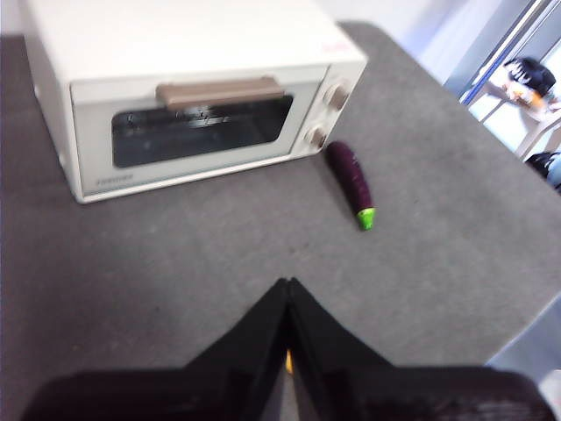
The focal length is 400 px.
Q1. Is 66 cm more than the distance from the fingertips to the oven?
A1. Yep.

